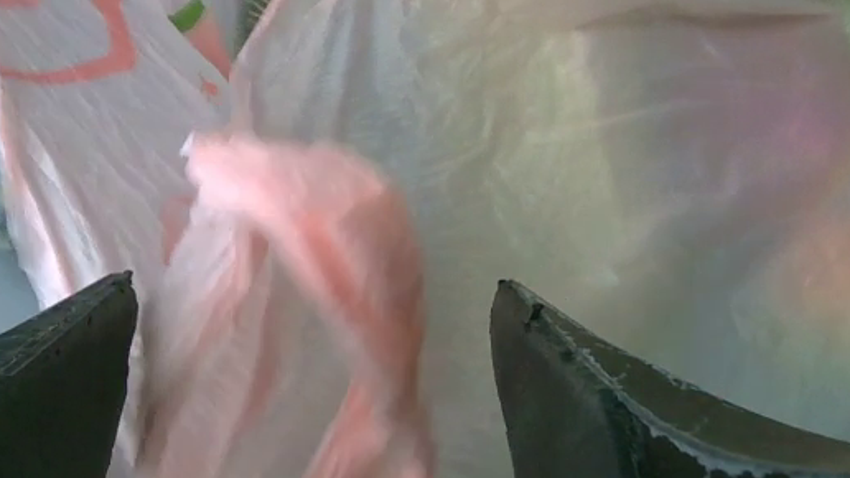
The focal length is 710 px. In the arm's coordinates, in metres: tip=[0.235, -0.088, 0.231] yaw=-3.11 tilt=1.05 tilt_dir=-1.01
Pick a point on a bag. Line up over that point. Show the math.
Bag: pixel (567, 86)
Spot straight below the gripper: (649, 231)
Offset right in the image ~ 0.019 m, after correcting for the viewing angle (in raw pixels, the point is left of the landing spot)
Offset up in the image ~ 0.049 m
Image right, in the arm's axes = (cos(yaw), sin(yaw)) = (cos(-3.11), sin(-3.11)) = (-1.000, -0.032)
Image up, in the arm's axes = (-sin(yaw), cos(yaw)) = (0.032, -1.000)
Move = offset right * image right + offset up * image up = 0.019 * (-1.000, -0.032) + 0.049 * (0.032, -1.000) = (-0.017, -0.050) m
Target = tip + move = (0.235, -0.088) + (-0.017, -0.050) = (0.218, -0.138) m
Distance to move = sqrt((-0.017)**2 + (-0.050)**2) = 0.053 m
Lined up before moving (within 0.02 m)? 0.053 >= 0.02, so no
